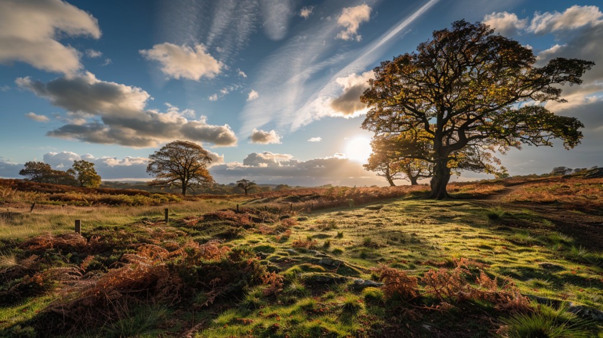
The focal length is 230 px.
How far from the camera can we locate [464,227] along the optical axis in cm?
1357

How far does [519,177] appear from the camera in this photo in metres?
61.1

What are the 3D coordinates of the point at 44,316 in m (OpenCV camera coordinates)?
(-5.97, 3.42, 5.37)

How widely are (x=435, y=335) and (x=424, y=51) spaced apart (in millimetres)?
25499

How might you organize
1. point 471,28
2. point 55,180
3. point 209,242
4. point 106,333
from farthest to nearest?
point 55,180, point 471,28, point 209,242, point 106,333

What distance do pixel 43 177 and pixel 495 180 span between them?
10840 cm

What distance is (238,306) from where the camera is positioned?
5938mm

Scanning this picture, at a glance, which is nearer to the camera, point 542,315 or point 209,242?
point 542,315

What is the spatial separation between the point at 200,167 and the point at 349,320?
49.6 meters

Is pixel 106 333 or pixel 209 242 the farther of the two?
pixel 209 242

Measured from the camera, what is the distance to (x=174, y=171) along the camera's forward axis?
1839 inches

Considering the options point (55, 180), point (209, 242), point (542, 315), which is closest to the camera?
point (542, 315)

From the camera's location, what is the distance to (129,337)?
464 cm

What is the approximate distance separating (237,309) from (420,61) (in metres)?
25.5

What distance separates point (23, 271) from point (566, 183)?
4598 centimetres

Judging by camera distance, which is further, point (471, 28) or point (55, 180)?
point (55, 180)

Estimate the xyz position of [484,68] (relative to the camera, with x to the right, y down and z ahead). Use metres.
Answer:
(17.45, -9.57, 22.00)

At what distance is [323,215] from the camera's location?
2161 centimetres

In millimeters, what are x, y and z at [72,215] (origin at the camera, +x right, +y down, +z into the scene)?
(-16168, 3259, 16328)

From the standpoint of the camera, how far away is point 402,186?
38375 mm

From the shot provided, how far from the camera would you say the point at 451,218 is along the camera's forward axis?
16359mm

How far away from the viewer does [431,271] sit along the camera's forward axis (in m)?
5.75

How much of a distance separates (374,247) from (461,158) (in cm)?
2244
